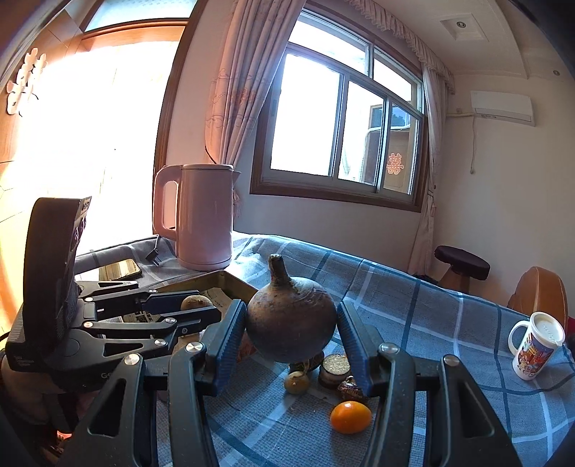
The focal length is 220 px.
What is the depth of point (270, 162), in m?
1.260
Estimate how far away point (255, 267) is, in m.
0.480
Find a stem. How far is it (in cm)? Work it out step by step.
Location: (280, 278)
Edge pixels: (277, 254), (281, 285)
Size in the image = √((281 - 277)² + (285 - 254)²) = 31 px
Actual size ≈ 1.6 cm
Depth = focal length × actual size / size in the image = 220 × 1.6 / 31 = 11.4 cm
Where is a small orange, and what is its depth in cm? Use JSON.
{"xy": [350, 417], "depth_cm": 15.2}
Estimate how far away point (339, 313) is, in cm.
10.9
